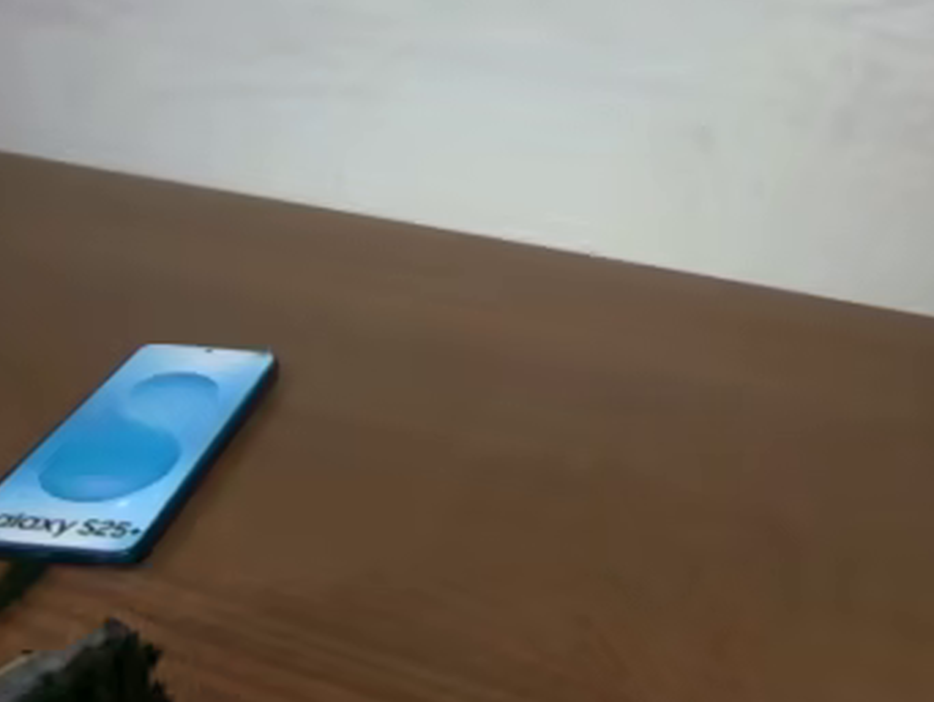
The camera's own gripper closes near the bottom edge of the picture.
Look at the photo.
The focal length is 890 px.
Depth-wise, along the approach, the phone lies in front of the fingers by 0.227 m.
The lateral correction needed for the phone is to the left.
